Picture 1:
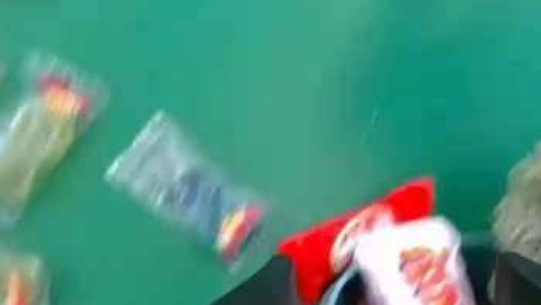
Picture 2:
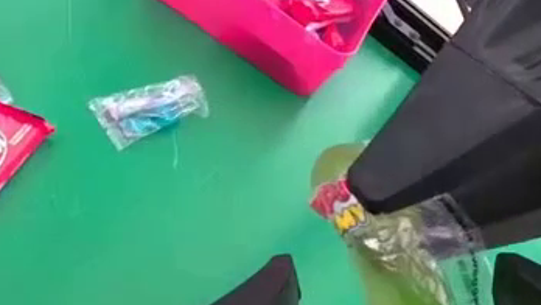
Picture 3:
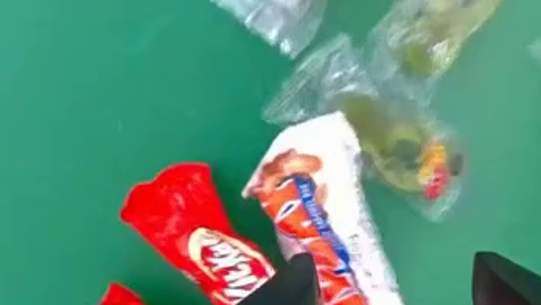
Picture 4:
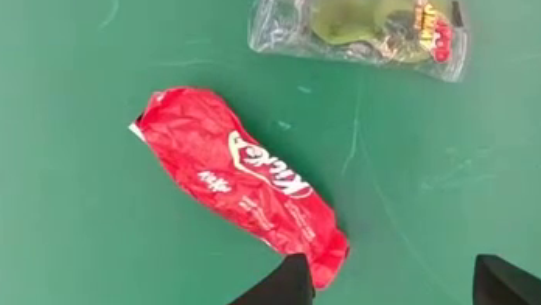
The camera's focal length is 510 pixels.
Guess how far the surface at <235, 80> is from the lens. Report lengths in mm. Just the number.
186
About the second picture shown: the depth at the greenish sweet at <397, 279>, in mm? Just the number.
89
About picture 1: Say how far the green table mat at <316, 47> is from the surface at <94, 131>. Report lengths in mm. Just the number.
120
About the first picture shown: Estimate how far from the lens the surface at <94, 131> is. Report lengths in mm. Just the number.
251
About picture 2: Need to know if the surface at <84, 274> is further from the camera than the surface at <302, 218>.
no
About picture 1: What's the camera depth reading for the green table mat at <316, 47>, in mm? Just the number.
279
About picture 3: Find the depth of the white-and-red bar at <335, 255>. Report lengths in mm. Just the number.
159
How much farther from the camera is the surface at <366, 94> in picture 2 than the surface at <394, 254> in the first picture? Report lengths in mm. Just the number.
289
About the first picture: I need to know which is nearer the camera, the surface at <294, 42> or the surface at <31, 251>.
surface at <31, 251>
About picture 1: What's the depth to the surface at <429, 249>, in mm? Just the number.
194
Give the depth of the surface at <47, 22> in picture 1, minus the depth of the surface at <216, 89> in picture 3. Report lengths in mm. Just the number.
78
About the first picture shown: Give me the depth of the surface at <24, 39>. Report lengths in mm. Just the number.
258
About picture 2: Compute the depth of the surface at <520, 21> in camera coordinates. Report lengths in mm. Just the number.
98
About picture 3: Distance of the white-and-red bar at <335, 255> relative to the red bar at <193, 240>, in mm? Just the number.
46
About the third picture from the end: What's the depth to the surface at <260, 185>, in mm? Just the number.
374
